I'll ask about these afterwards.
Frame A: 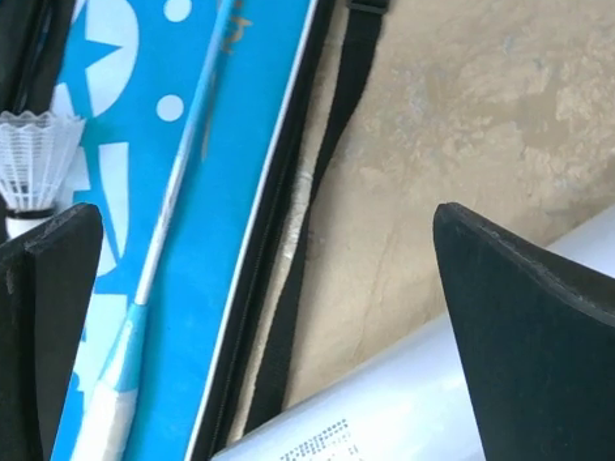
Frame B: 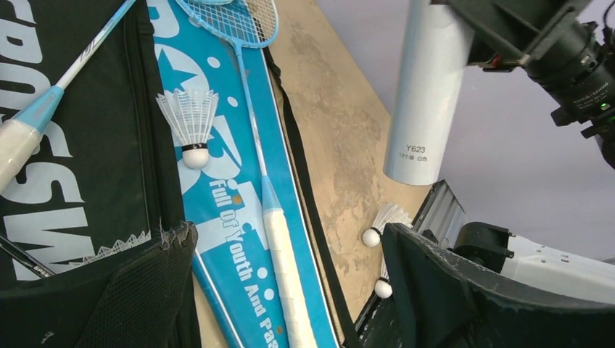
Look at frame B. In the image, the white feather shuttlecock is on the left.
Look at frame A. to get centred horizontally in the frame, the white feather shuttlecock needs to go right.
